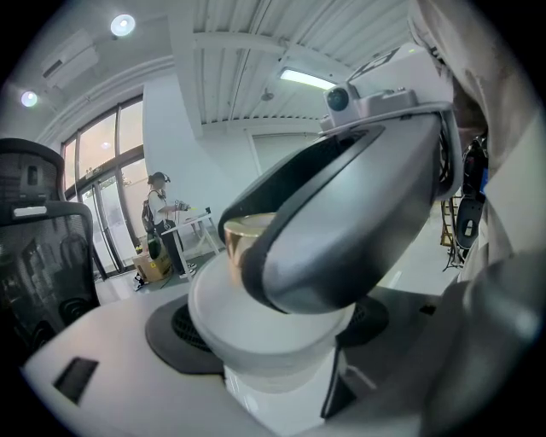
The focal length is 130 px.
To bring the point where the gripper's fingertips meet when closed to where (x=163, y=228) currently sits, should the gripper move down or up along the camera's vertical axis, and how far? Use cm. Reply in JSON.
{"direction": "down", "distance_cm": 9.6}

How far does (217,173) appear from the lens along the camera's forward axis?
2.46 meters

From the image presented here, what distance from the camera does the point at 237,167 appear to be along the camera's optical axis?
2.62 meters

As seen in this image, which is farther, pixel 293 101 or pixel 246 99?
pixel 293 101

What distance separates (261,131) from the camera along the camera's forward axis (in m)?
2.74

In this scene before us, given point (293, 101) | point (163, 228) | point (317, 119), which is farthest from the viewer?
point (317, 119)

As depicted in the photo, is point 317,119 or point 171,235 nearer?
point 171,235

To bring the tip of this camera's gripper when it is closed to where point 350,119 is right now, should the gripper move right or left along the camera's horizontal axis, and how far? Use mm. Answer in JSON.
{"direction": "right", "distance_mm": 62}

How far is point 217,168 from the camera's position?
2.45 meters

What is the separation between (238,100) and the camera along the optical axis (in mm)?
1798

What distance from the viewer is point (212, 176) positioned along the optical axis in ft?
7.96

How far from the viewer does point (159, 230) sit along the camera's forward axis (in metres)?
1.38

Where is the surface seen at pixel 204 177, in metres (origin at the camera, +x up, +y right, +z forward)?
(0.808, -1.389, 2.368)

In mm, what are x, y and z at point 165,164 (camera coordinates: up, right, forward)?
(1057, -2160, 2029)

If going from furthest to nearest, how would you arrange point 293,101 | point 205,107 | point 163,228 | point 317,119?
point 317,119, point 293,101, point 205,107, point 163,228

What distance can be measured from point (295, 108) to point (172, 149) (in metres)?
2.87

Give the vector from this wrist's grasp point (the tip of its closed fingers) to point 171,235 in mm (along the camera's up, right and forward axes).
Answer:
(-193, -1314, 1298)

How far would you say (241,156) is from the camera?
2.63 meters

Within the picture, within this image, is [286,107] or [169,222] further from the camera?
[286,107]

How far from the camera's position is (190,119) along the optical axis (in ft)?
5.31

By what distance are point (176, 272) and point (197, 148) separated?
7.765ft

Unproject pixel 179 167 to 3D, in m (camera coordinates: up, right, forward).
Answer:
(0.986, -1.865, 2.153)

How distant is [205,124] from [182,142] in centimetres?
61.5

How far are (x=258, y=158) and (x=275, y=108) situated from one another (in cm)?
120.4

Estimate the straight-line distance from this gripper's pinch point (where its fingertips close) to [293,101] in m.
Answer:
3.29

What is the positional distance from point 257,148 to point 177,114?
1.97 m

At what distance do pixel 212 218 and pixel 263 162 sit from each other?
169.7 centimetres
